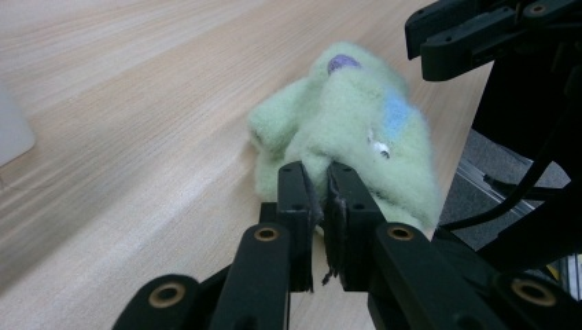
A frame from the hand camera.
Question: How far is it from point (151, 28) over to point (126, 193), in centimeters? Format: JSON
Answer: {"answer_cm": 11.5}

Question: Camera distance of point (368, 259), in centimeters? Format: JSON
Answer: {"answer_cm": 7.2}

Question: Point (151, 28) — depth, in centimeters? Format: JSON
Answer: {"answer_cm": 18.7}

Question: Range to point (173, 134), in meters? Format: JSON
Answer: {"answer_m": 0.152}

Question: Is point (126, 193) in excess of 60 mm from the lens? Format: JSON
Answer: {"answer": true}

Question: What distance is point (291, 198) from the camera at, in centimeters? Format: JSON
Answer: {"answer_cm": 8.0}

